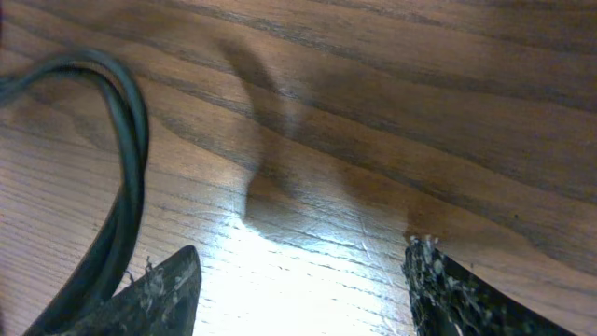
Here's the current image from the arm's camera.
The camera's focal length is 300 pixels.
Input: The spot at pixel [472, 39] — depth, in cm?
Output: About 9.0 cm
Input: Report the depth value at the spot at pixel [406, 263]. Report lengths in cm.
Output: About 9.9 cm
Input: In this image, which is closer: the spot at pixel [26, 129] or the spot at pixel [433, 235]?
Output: The spot at pixel [433, 235]
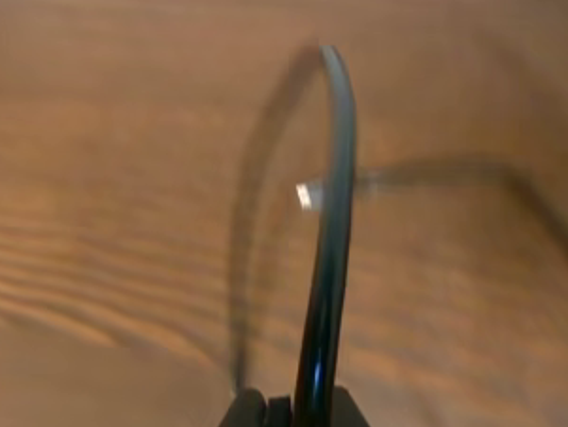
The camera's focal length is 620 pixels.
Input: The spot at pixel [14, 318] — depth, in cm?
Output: About 36.2 cm
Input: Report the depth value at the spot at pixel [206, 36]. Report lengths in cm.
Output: About 38.2 cm
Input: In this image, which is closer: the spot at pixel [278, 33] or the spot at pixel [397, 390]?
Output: The spot at pixel [397, 390]
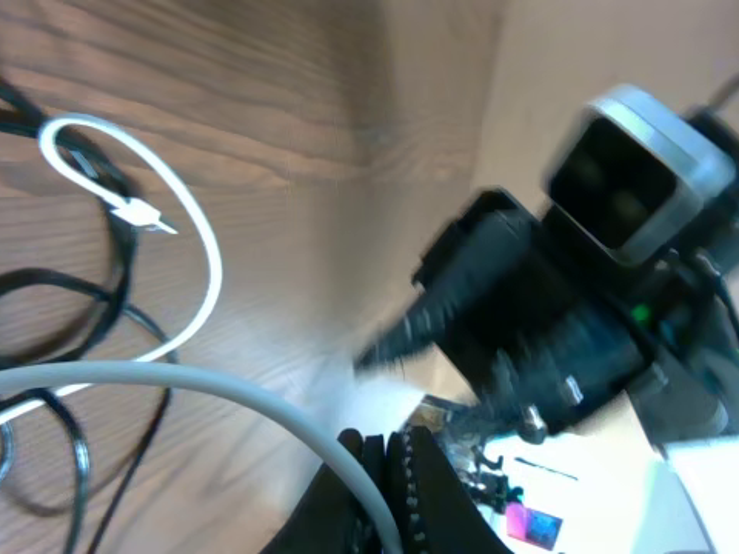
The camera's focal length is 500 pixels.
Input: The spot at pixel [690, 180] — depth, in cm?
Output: About 14.1 cm
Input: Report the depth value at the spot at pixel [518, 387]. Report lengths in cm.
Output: About 16.4 cm
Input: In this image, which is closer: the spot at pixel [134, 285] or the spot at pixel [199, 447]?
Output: The spot at pixel [134, 285]
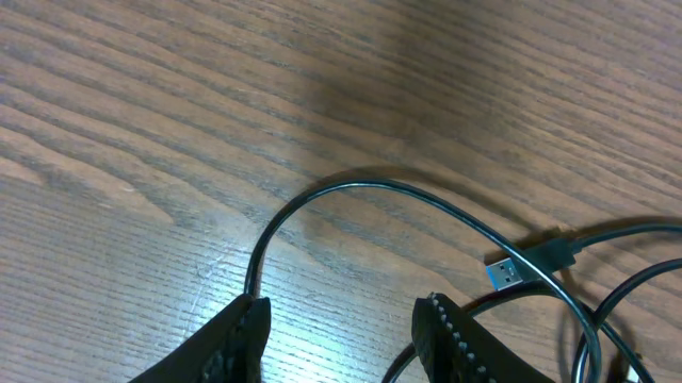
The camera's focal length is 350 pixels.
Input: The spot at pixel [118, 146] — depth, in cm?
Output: About 15.7 cm
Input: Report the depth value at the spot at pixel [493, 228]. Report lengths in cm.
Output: About 16.7 cm
